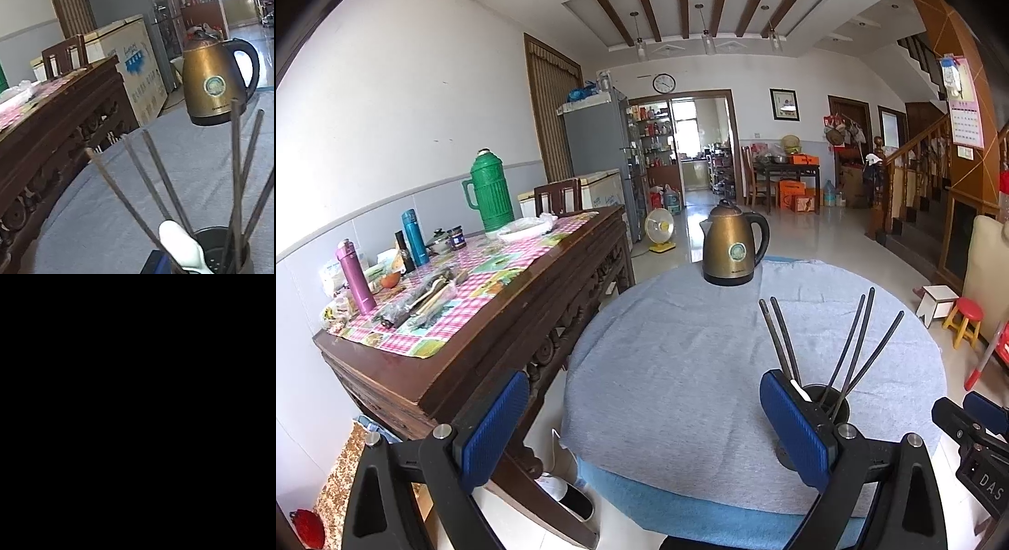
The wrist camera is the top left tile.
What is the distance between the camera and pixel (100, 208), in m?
About 0.624 m.
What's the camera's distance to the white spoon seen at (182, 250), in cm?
About 28.7 cm.
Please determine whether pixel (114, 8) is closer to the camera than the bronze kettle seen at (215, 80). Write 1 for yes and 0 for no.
0
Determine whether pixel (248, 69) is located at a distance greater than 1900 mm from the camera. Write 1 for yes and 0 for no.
0
